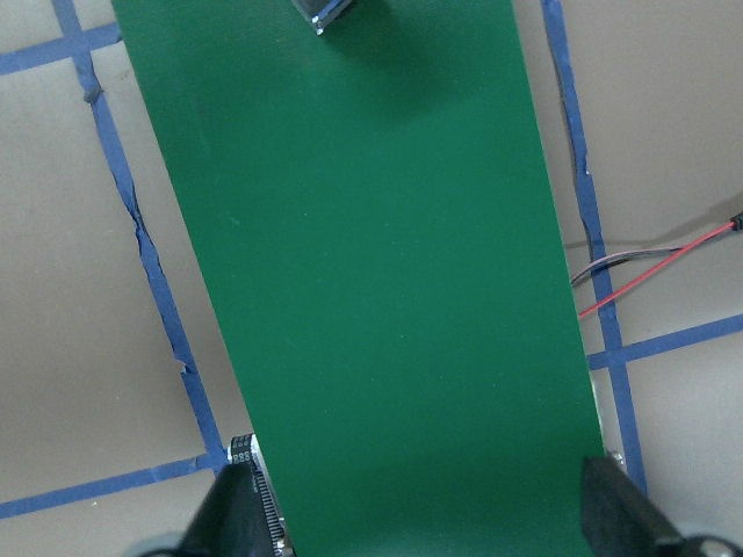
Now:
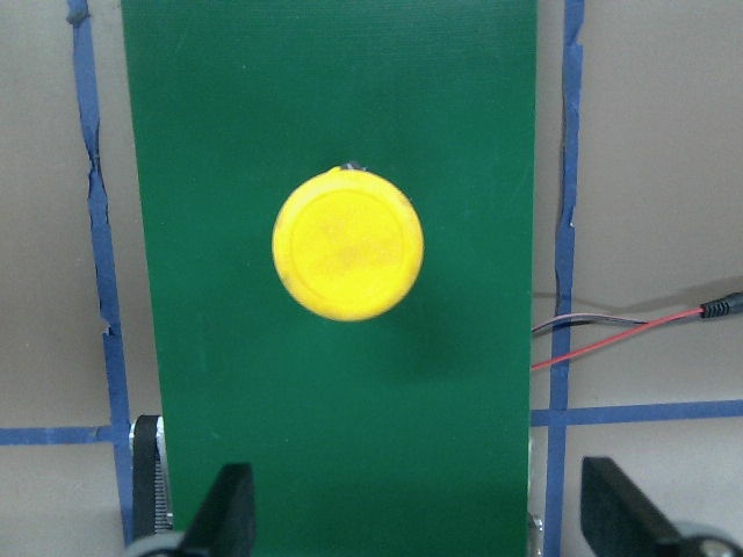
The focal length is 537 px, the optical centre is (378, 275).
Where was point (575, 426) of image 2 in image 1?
[633, 361]
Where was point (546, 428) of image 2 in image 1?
[606, 369]
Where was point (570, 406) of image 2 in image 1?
[625, 343]
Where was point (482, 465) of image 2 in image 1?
[554, 415]
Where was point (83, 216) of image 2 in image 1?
[139, 272]
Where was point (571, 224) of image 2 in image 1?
[587, 172]
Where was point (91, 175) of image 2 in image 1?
[137, 234]
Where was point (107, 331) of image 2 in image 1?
[184, 369]
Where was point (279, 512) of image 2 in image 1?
[378, 496]
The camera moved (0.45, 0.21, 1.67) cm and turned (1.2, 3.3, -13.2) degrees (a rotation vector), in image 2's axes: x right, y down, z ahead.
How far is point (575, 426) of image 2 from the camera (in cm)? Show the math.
In image 1: (633, 361)
Lens distortion: small
With the camera's turn undone = (633, 361) rotated by (-1.2, -3.3, 13.2) degrees = (571, 422)
Parallax in x = 571 − 575 = -4 px, too small to triangulate
Depth ≈ 29.6 cm
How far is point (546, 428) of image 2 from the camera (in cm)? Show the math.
In image 1: (606, 369)
Lens distortion: small
With the camera's turn undone = (606, 369) rotated by (-1.2, -3.3, 13.2) degrees = (544, 424)
Parallax in y = 424 − 428 = -4 px, too small to triangulate
Depth ≈ 29.6 cm
